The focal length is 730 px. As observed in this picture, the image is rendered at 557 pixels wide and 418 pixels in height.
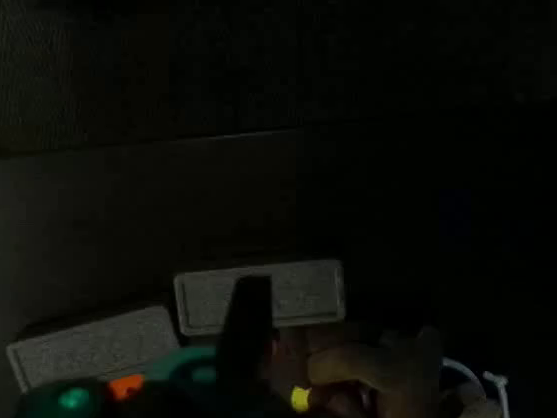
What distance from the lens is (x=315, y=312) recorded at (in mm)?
547

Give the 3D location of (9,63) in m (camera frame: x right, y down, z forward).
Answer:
(-0.458, -0.251, 1.284)

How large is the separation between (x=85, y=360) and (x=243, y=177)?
182mm

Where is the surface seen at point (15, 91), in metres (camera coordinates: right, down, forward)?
(-0.453, -0.203, 1.296)

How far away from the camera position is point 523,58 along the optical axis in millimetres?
1241

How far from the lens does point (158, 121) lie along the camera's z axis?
4.261 ft

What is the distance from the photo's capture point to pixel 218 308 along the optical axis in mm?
547

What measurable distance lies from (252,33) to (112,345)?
2.650ft

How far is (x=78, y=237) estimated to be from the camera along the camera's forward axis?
22.26 inches

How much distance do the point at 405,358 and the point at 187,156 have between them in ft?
0.729

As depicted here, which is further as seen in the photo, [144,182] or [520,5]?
[520,5]

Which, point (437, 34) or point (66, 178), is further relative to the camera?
point (437, 34)

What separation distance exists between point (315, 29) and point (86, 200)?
78.0 centimetres

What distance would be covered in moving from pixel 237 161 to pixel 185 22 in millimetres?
769

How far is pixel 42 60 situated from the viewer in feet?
4.200

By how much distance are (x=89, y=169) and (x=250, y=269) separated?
0.463 ft

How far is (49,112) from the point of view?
4.274 ft

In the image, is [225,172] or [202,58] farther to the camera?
[202,58]

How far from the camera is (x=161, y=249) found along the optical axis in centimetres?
56.5

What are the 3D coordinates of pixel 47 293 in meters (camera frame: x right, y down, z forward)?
(-0.177, 0.065, 0.576)

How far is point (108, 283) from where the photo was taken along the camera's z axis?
57.3cm
